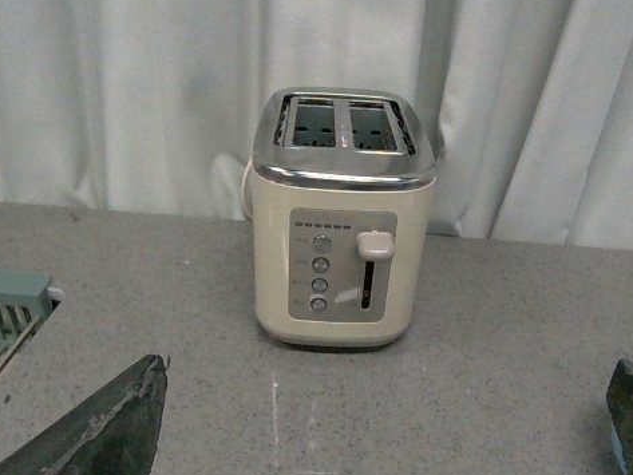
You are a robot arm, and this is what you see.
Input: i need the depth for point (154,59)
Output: 62.5 cm
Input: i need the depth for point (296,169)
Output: 40.4 cm
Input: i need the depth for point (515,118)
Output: 62.9 cm
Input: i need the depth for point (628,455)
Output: 8.7 cm
